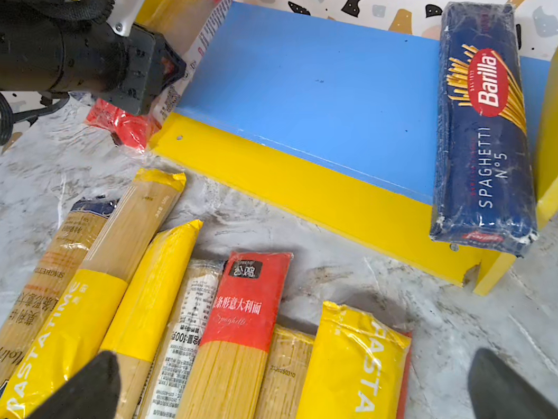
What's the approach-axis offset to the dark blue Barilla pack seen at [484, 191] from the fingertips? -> Approx. 6.1 in.
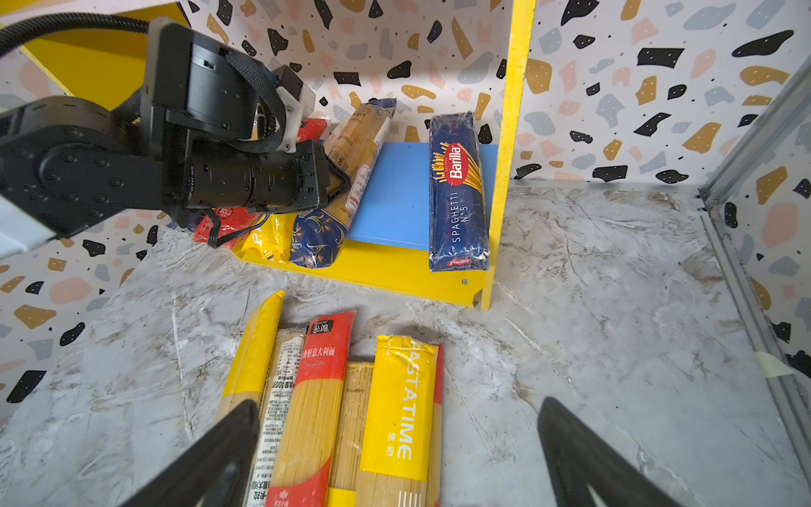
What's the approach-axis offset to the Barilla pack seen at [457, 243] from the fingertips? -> Approx. 8.3 in.
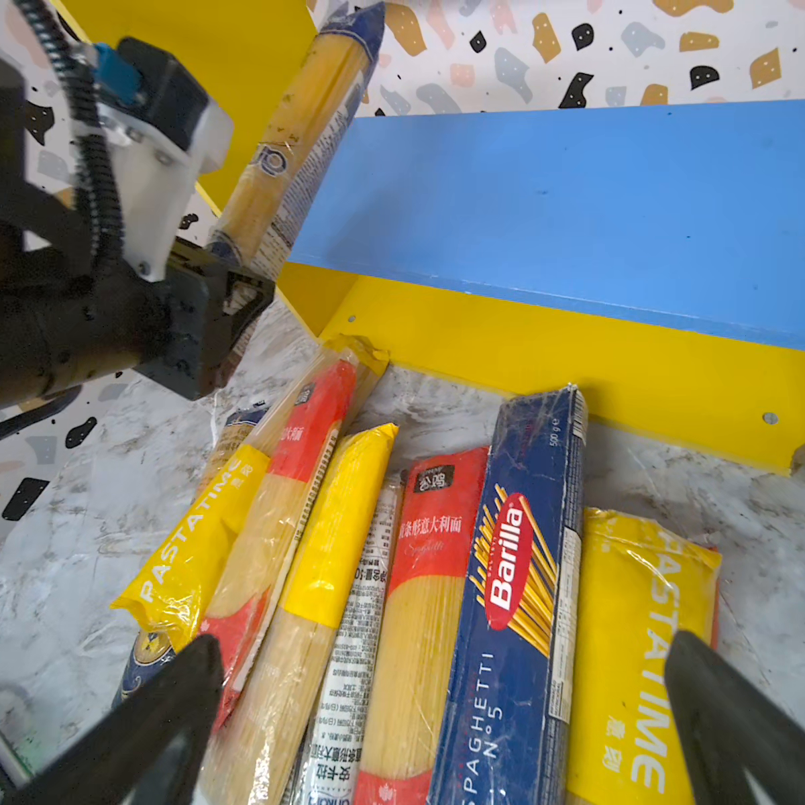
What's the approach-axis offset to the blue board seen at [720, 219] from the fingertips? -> Approx. 9.3 in.
